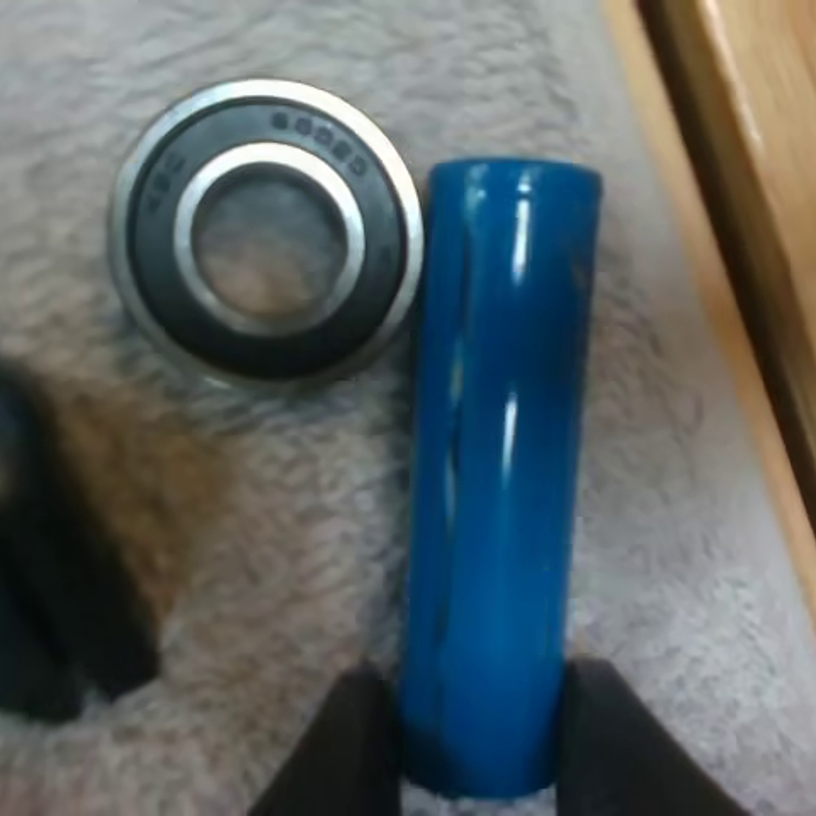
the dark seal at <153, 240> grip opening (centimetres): 3
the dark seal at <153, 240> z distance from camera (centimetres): 10
